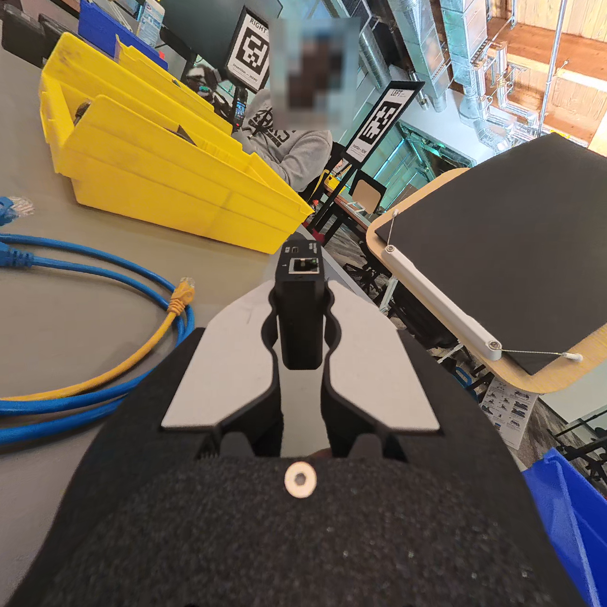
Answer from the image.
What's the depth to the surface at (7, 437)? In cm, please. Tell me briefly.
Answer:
From the viewpoint of this photo, the surface at (7, 437) is 10.6 cm away.
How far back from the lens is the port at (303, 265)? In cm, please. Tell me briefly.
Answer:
Looking through the camera, the port at (303, 265) is about 11.9 cm away.
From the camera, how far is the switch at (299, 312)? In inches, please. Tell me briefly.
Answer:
The distance from the camera to the switch at (299, 312) is 4.5 in.
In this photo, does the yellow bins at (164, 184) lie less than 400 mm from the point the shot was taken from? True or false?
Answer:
true
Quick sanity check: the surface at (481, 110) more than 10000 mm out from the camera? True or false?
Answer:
false
